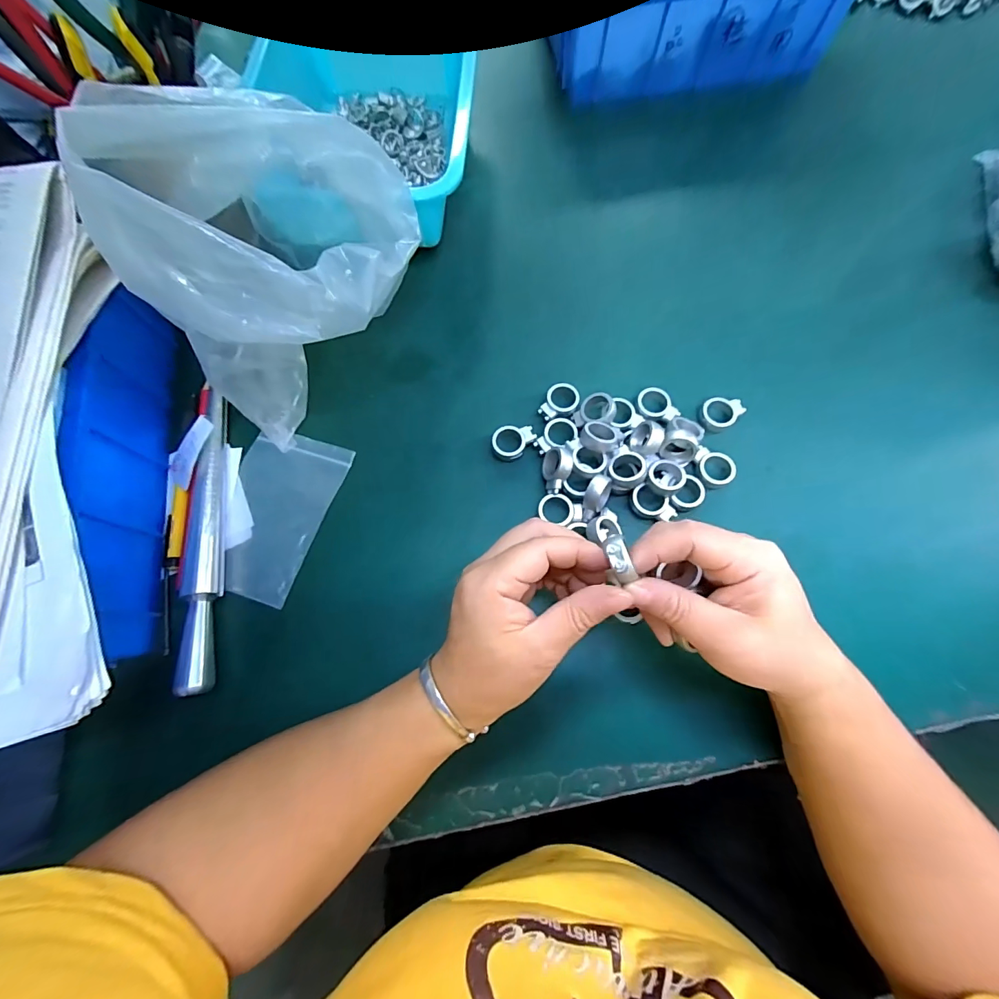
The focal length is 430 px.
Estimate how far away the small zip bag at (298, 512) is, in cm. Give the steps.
Edge pixels: (308, 437), (232, 593)
Real span ≈ 12.8 cm
Span in the image = sqrt((308 - 232)^2 + (593 - 437)^2) = 174 px
Distance = focal length * real span / span in the image = 430 * 12.8 / 174 = 31.6 cm
